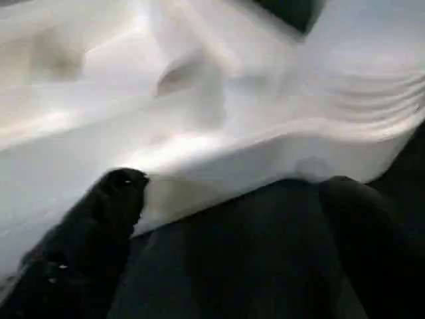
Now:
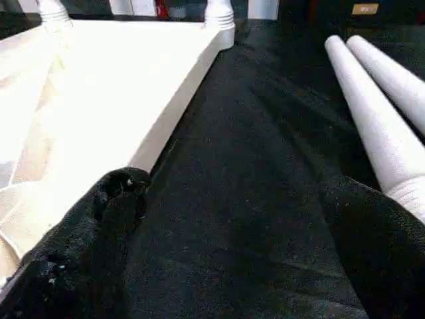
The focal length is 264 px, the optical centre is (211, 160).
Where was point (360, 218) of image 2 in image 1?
on the gripper
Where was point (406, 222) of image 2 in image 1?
on the gripper
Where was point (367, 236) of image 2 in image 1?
on the gripper
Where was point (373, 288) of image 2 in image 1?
on the gripper
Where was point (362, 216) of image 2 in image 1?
on the gripper
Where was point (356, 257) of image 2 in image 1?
on the gripper
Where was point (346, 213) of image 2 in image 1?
on the gripper
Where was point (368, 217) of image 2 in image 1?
on the gripper
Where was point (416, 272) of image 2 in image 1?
on the gripper
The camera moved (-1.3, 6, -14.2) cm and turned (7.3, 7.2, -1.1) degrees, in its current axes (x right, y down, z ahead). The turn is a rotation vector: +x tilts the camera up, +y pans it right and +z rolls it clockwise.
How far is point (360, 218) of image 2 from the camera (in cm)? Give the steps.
Match in image 1: it moves with the camera, so can't triangulate
Depth by eye ≈ 7.0 cm
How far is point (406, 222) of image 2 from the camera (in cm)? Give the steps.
Match in image 1: it moves with the camera, so can't triangulate
Depth by eye ≈ 6.1 cm
